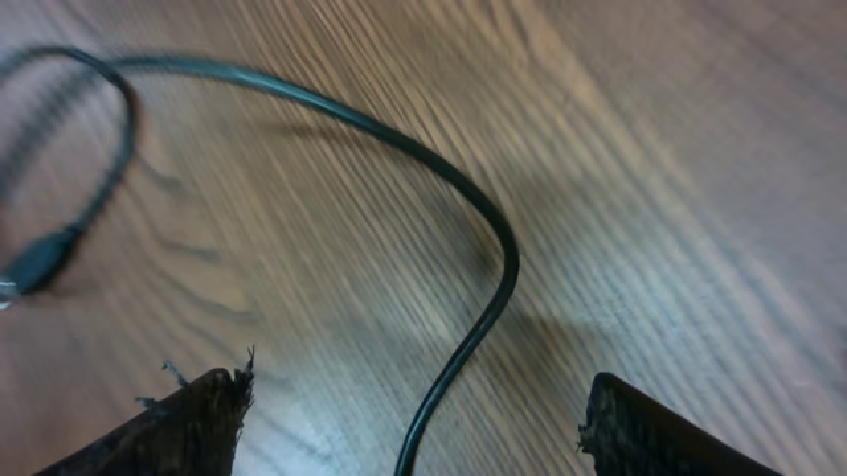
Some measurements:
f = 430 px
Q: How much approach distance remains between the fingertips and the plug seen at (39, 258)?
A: 10.6 centimetres
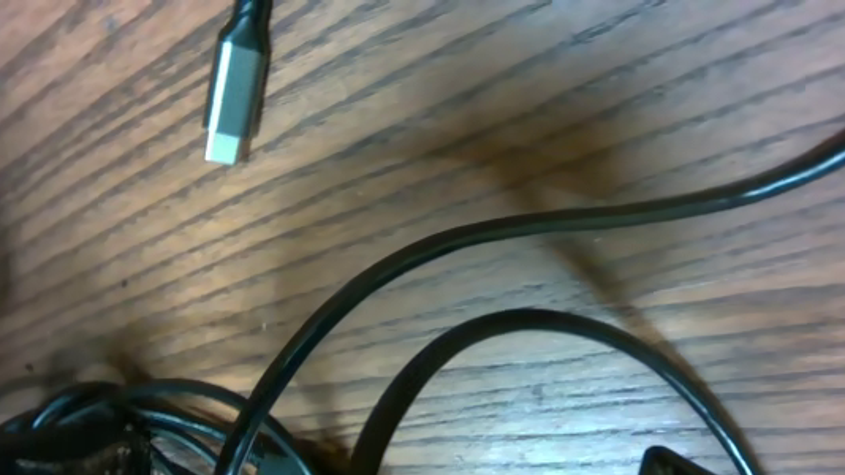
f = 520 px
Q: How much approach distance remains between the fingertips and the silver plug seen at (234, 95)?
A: 6.0 centimetres
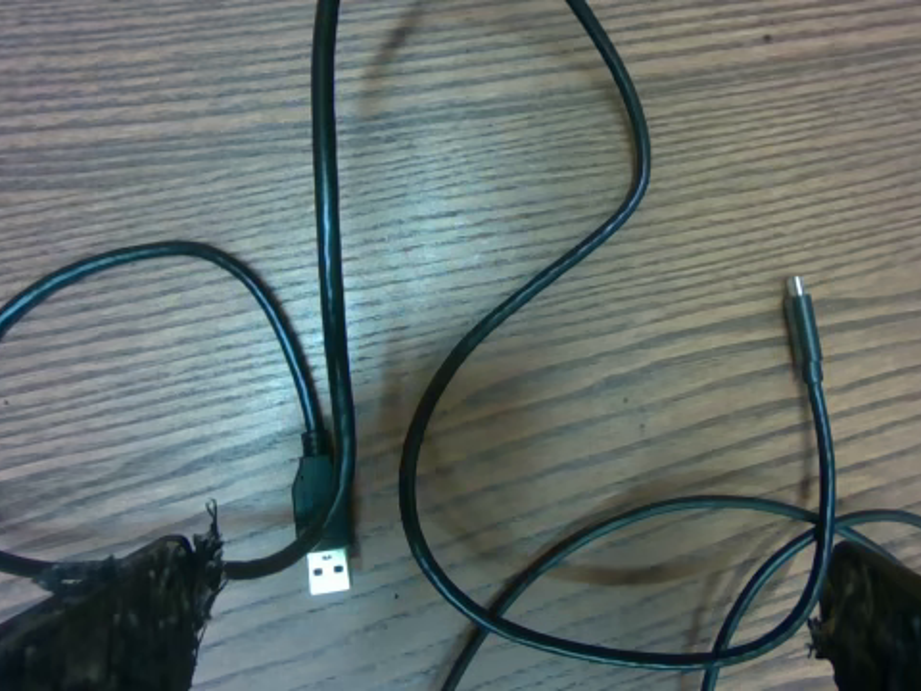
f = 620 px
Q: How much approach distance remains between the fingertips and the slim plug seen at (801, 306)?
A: 12.2 centimetres
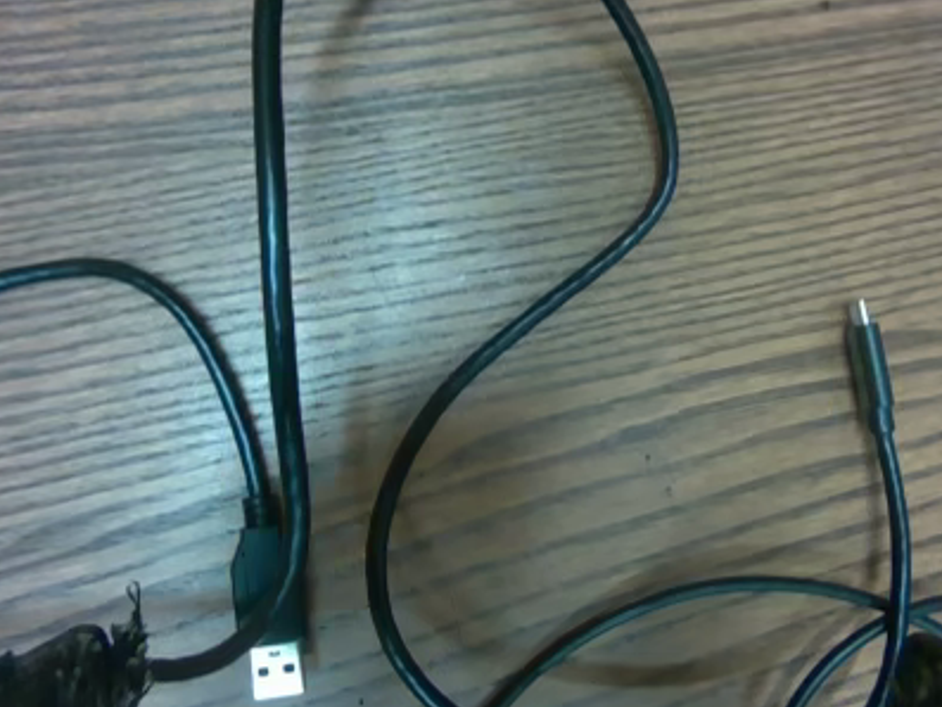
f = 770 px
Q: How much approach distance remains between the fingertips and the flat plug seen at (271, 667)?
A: 6.6 centimetres
